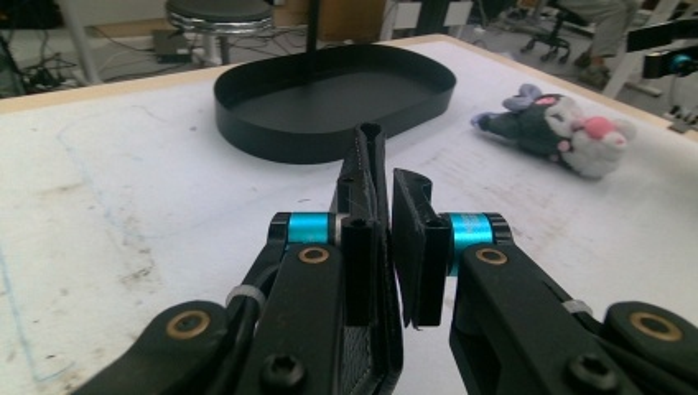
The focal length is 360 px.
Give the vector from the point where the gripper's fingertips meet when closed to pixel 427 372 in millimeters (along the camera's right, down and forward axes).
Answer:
(28, 79, 61)

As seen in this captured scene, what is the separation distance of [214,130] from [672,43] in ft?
1.627

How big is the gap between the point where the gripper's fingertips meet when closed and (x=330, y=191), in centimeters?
16.2

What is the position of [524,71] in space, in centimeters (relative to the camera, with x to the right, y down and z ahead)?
(32.1, -22.7, 64.4)

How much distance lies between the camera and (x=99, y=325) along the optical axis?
0.556 feet

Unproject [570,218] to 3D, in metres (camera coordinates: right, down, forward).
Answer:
(0.183, 0.018, 0.291)

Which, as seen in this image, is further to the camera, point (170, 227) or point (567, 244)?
point (567, 244)

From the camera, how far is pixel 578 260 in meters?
0.253

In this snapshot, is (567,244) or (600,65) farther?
(600,65)

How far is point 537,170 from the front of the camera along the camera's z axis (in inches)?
13.52

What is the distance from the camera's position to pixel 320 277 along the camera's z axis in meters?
0.065

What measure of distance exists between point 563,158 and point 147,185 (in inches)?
14.41

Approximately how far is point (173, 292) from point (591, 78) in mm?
3367

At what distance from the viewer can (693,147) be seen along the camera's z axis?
0.453 meters

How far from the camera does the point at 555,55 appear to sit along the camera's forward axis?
323.5 cm

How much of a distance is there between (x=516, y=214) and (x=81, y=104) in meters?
0.390

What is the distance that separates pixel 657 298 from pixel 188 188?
1.076 ft

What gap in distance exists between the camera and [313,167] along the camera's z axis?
295 mm

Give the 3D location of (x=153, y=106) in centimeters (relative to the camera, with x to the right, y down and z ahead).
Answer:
(-18.4, -8.6, 33.7)

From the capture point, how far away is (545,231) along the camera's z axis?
273mm

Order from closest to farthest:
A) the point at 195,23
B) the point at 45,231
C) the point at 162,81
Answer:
the point at 45,231, the point at 162,81, the point at 195,23

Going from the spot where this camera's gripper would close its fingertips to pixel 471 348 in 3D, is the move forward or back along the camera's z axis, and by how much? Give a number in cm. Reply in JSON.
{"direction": "back", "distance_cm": 3.6}

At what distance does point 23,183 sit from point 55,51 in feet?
6.768

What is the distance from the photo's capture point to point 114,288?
0.606 ft

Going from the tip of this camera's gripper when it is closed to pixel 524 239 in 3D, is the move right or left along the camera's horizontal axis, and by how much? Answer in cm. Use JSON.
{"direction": "right", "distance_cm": 12.0}

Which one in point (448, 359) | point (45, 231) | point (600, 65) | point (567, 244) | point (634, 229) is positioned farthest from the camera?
point (600, 65)
